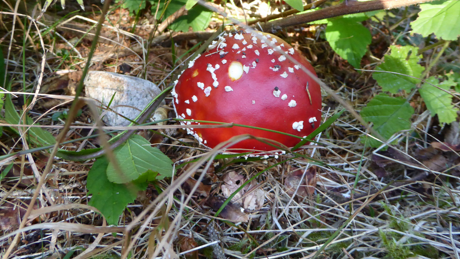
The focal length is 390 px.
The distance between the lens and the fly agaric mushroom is 238 millimetres.
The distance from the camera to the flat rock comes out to 283 millimetres.
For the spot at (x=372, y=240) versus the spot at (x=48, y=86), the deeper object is the spot at (x=48, y=86).
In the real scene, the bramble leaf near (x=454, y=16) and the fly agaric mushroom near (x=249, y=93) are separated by 137 millimetres, point to point.
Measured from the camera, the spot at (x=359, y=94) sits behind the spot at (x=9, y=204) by 92 millimetres.
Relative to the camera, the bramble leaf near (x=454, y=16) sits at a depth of 242 millimetres.
